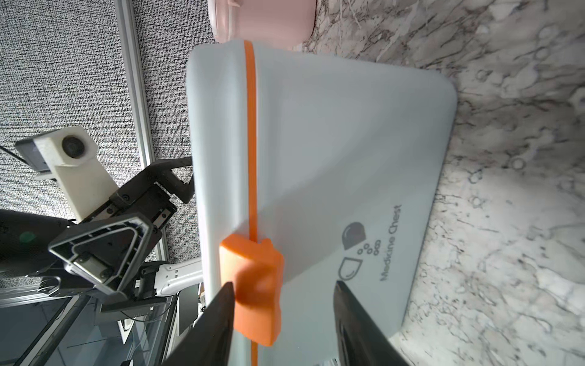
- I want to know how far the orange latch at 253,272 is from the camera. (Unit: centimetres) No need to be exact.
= 9
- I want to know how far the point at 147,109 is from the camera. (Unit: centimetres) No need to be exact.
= 62
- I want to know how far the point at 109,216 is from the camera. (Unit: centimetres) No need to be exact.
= 22
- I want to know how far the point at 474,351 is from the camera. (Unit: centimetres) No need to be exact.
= 12
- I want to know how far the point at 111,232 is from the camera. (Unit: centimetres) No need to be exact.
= 17
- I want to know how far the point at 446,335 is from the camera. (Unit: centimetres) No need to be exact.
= 14
